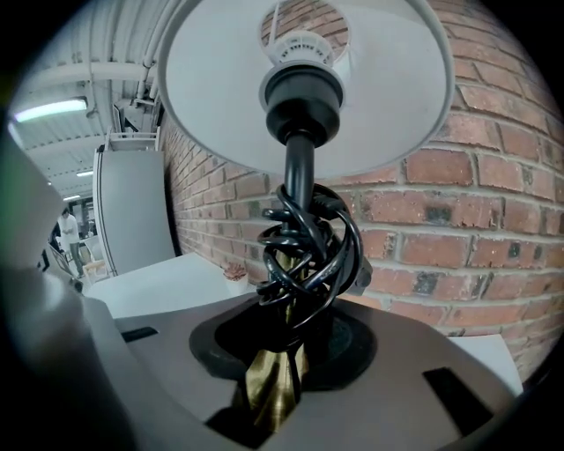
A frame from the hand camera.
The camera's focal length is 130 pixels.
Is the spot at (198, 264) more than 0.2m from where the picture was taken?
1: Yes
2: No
1
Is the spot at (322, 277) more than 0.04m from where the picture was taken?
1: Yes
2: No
1
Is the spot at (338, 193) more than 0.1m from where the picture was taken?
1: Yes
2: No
1
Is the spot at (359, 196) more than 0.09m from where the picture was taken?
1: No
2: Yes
2
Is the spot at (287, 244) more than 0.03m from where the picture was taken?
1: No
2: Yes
2
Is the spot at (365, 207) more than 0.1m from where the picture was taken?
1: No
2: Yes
2
